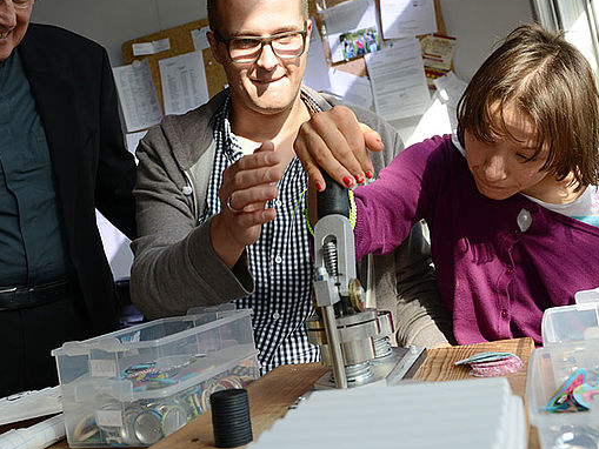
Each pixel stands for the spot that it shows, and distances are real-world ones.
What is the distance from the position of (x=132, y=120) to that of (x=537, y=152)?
2.90m

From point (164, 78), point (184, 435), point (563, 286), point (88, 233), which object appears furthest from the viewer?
point (164, 78)

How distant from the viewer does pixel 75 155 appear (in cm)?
193

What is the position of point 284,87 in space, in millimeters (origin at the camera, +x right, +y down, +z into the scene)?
(-31, -281, 1488)

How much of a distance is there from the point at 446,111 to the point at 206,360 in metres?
2.32

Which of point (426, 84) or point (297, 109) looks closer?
point (297, 109)

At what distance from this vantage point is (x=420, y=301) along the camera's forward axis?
1.47 metres

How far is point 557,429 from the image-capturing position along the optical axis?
62 centimetres

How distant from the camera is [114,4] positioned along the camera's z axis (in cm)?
381

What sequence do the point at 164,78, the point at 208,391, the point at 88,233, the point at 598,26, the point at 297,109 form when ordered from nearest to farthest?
1. the point at 208,391
2. the point at 297,109
3. the point at 88,233
4. the point at 598,26
5. the point at 164,78

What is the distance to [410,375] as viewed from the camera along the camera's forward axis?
95 centimetres

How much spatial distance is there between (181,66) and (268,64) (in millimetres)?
2315

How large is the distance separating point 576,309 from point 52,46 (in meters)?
1.60

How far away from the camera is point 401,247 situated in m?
1.48

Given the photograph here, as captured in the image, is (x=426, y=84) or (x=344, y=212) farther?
(x=426, y=84)

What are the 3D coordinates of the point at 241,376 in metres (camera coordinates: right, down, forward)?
(-0.09, 0.23, 1.12)

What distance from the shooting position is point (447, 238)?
144cm

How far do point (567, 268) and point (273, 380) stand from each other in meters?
0.61

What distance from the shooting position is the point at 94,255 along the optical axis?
75.4 inches

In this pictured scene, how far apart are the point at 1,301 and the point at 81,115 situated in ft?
1.74

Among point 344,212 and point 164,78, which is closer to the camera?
point 344,212

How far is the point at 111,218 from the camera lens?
214 cm

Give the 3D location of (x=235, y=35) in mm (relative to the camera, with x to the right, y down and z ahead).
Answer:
(-129, -384, 1473)
